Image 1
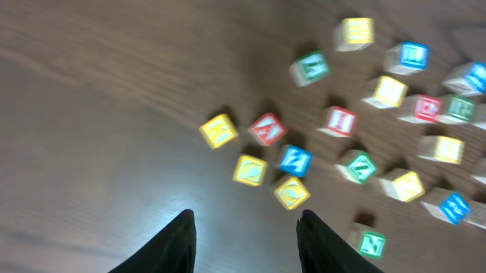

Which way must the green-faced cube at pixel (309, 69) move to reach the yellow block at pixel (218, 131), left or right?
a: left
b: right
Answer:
a: left
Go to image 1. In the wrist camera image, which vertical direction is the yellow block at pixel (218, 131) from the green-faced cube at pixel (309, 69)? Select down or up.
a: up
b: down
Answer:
b: down
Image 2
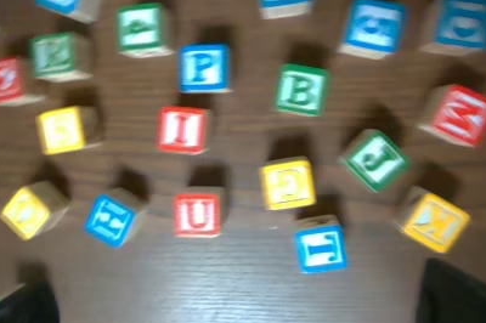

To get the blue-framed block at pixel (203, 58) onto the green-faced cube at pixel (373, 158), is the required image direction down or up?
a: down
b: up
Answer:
a: down
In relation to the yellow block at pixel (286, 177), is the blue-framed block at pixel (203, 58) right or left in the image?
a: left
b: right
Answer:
a: left
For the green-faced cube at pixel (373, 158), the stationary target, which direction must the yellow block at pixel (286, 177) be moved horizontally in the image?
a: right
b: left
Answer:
a: right
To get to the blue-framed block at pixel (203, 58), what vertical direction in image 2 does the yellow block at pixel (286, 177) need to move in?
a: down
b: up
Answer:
b: up
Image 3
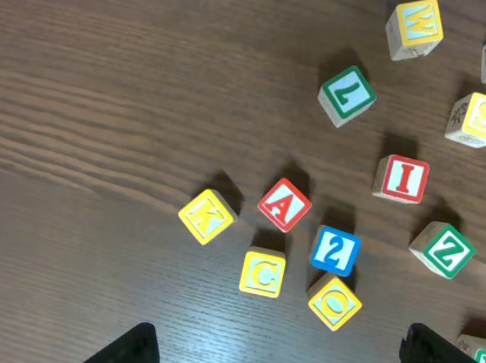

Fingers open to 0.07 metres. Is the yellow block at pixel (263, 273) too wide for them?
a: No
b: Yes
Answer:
a: No
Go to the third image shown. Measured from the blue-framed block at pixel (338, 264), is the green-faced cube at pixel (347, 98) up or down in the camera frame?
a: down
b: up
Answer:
b: up
